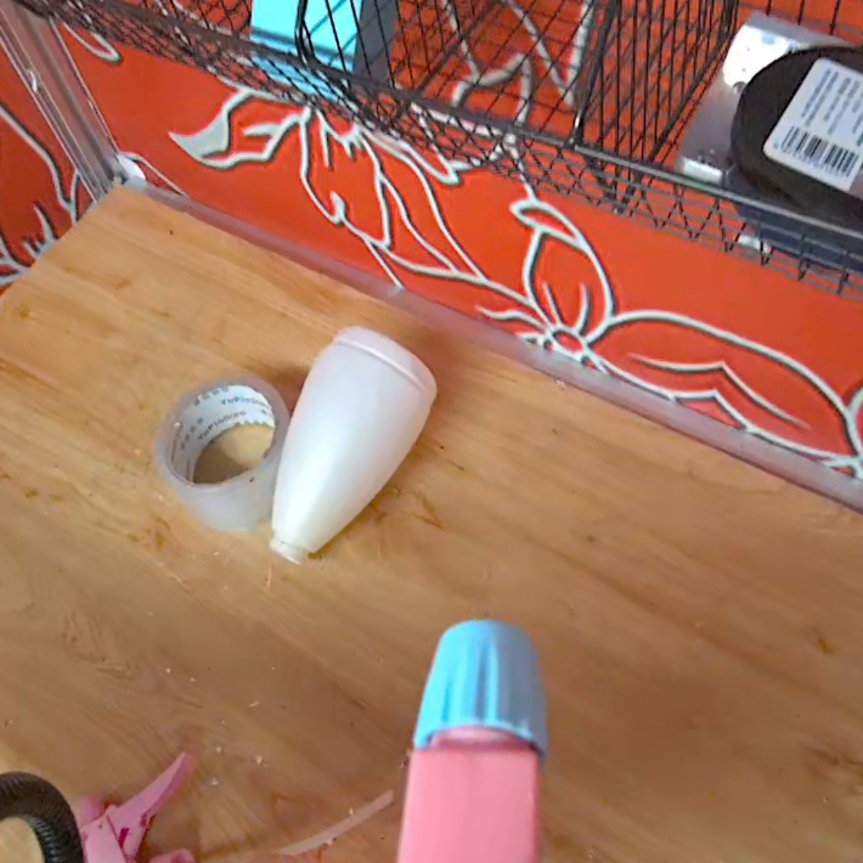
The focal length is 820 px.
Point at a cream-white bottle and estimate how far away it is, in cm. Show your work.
Position in the image: (360, 416)
Edge pixels: (286, 558), (394, 341)
Size in the image = √((394 − 286)² + (558 − 341)²) = 242 px
Actual size ≈ 14.9 cm
Distance from the camera = focal length × actual size / size in the image = 820 × 14.9 / 242 = 50.5 cm
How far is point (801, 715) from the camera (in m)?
0.47
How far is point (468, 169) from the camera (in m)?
0.55
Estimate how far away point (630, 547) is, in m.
0.53
